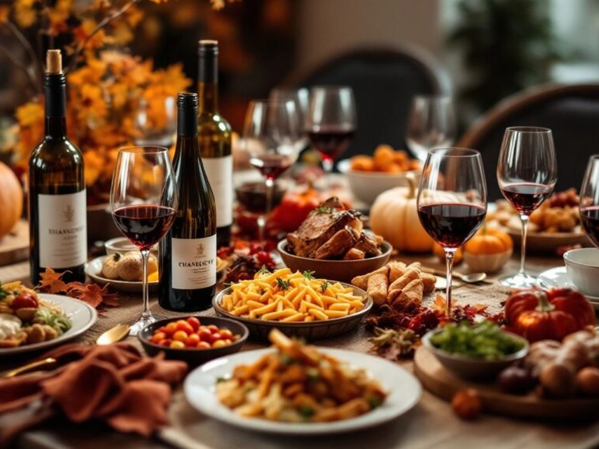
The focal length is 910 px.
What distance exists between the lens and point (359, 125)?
334 cm

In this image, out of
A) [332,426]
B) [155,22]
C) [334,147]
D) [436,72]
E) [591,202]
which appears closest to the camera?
[332,426]

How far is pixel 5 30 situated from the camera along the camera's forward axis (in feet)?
6.53

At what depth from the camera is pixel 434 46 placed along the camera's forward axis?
178 inches

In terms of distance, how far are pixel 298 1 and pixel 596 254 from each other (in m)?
3.82

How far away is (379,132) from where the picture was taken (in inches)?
129

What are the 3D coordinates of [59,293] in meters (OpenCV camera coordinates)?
(-0.42, 0.12, 1.57)

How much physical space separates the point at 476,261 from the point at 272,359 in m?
0.75

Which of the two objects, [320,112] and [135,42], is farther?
[135,42]

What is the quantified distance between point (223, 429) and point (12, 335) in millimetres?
375

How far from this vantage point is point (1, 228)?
1.86 meters

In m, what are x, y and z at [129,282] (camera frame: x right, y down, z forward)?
(-0.30, 0.10, 1.58)

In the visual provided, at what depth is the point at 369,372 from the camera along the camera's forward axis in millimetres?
1182

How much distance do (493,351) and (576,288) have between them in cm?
48

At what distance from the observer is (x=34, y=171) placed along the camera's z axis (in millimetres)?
1553

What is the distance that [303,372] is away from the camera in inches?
42.2

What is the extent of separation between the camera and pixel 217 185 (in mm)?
1789

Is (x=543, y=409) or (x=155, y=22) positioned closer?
(x=543, y=409)

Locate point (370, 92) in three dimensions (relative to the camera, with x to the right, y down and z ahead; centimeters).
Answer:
(26, -48, 332)

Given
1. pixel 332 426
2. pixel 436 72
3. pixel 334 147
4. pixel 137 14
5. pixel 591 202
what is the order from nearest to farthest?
1. pixel 332 426
2. pixel 591 202
3. pixel 137 14
4. pixel 334 147
5. pixel 436 72

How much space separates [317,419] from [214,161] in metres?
0.85

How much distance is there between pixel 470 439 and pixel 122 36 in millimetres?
1330
